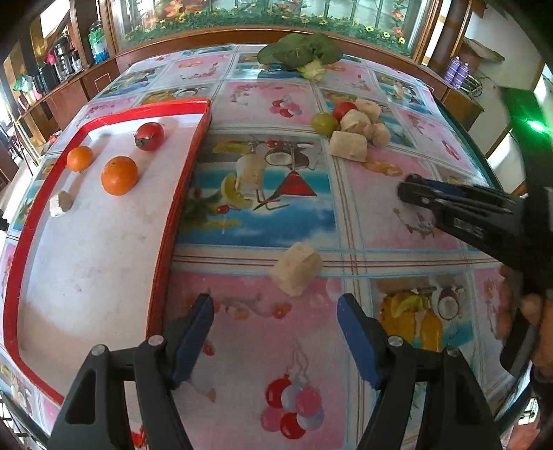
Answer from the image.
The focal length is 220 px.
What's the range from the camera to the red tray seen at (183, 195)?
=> 14.4 cm
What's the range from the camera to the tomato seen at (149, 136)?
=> 16.8 cm
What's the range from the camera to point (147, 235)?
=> 14.3 cm
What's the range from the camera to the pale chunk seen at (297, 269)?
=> 12.3 cm
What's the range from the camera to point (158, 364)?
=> 5.5 cm
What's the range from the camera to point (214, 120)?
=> 22.1 cm
